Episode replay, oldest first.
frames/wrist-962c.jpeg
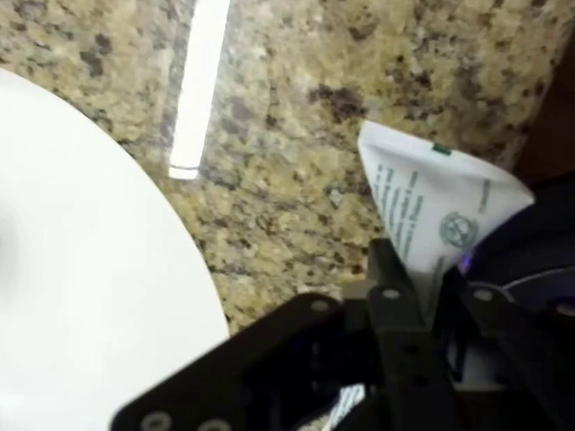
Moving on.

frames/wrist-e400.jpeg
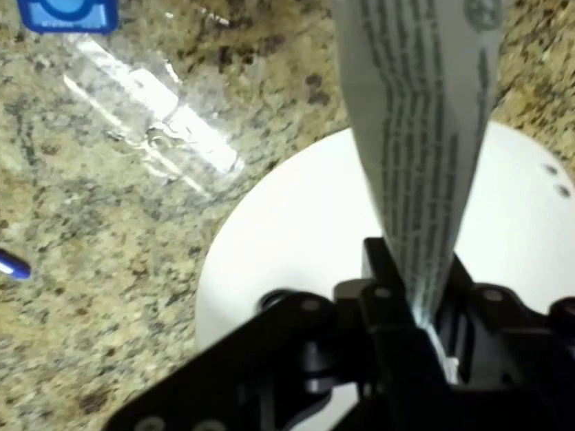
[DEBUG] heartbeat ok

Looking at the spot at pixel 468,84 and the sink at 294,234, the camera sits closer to the spot at pixel 468,84.
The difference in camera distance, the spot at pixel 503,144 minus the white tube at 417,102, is 20 centimeters.
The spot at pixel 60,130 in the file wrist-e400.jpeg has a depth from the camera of 27 centimeters.
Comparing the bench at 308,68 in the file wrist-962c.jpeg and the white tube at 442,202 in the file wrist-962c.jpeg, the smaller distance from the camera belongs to the white tube.
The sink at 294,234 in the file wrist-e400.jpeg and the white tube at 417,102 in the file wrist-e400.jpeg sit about 20 centimeters from each other.
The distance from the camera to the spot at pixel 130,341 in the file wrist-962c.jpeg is 31 centimeters.
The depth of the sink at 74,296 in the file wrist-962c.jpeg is 31 centimeters.
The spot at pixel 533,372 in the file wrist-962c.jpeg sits 9 centimeters from the camera.
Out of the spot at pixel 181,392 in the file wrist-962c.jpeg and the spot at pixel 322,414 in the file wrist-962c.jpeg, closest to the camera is the spot at pixel 181,392 in the file wrist-962c.jpeg.
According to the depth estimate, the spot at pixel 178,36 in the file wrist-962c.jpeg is 24 centimeters from the camera.
